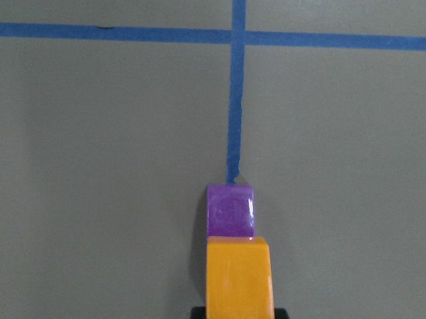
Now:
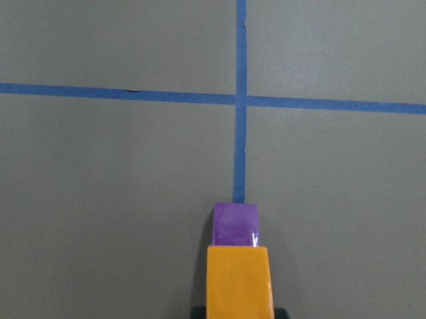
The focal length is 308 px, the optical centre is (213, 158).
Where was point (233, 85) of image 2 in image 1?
[229, 16]
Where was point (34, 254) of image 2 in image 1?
[25, 219]
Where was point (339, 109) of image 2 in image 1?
[357, 48]
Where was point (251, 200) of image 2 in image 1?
[247, 160]
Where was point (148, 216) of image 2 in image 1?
[137, 179]
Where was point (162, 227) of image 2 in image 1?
[152, 190]
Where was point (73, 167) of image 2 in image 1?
[49, 127]
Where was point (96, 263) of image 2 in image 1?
[89, 226]
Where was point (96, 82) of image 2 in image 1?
[59, 17]
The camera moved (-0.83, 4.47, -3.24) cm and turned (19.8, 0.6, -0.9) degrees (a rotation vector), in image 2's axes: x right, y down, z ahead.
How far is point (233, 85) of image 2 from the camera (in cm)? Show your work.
In image 1: (229, 16)
Lens distortion: small
With the camera's turn undone = (229, 16) rotated by (-19.8, -0.6, 0.9) degrees = (226, 132)
Shift in y = 132 − 85 = 47 px
Pixels from centre = 132 − 158 = -26 px
Depth = (focal length × move down − pixels from centre × move ahead) / shift = (308 × 4.47 − (-26) × (-3.24)) / 47 = (1376.76 − 84.24) / 47 = 1292.52 / 47 = 27.5 cm
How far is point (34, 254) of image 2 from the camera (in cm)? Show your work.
In image 1: (25, 219)
Lens distortion: small
With the camera's turn undone = (25, 219) rotated by (-19.8, -0.6, 0.9) degrees = (-9, 340)
Shift in y = 340 − 254 = 86 px
Pixels from centre = 340 − 158 = 182 px
Depth = (focal length × move down − pixels from centre × move ahead) / shift = (308 × 4.47 − 182 × (-3.24)) / 86 = (1376.76 − (-589.68)) / 86 = 1966.44 / 86 = 22.9 cm
